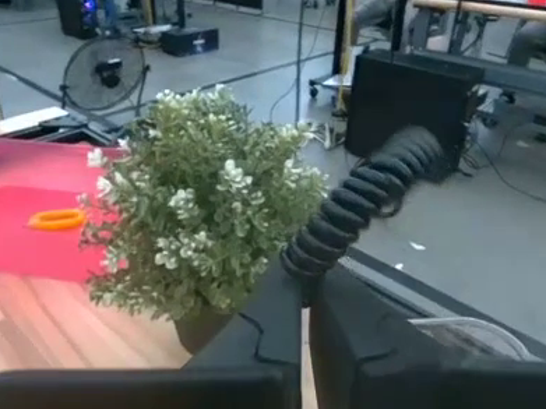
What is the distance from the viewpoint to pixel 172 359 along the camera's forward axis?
38.7cm

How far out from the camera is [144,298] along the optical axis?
0.919 feet

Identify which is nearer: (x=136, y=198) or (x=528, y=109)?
(x=136, y=198)

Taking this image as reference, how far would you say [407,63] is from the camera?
2257mm

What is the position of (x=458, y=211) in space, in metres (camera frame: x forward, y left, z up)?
(2.229, -0.897, -0.033)

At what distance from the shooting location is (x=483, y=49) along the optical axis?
321.3 centimetres

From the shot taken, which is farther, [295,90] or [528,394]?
[295,90]

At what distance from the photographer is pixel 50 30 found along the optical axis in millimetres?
4982

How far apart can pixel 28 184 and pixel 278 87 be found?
323.7cm

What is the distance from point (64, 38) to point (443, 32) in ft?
12.472

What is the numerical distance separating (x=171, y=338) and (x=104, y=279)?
12.9 centimetres

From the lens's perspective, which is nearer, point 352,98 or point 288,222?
point 288,222

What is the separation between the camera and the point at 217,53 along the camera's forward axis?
450.5cm

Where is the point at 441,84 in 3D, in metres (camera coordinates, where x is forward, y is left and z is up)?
(2.191, -0.807, 0.576)

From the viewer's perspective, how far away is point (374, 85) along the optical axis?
2.358 m

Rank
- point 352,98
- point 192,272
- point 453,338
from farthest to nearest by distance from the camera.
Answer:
point 352,98 → point 453,338 → point 192,272

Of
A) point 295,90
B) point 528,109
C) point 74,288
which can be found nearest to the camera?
point 74,288

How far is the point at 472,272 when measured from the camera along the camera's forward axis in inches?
73.03

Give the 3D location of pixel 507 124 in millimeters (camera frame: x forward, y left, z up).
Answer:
(3020, -1539, 524)

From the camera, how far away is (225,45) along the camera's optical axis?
4767 millimetres

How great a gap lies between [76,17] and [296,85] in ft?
8.536

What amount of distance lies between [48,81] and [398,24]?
8.803 ft

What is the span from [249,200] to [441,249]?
6.115 ft
